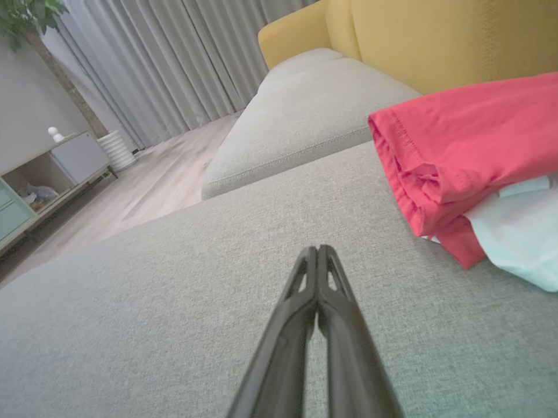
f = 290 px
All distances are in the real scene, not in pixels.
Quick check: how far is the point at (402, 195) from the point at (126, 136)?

The distance separating the point at (402, 195) and the point at (126, 136) is roughly 422.3 cm.

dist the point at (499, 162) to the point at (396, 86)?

Measured in 3D, the distance from the point at (499, 162) to the point at (396, 86) is 60.4 cm.

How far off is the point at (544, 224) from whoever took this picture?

The camera's distance to the point at (544, 224) comes out to 13.2 cm.

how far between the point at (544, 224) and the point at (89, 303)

The point at (544, 224) and the point at (89, 303) sit about 38.2 cm from each other.

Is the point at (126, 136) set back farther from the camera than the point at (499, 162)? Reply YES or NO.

YES

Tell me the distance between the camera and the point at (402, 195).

The camera's distance to the point at (402, 195) comes out to 20.4 cm.

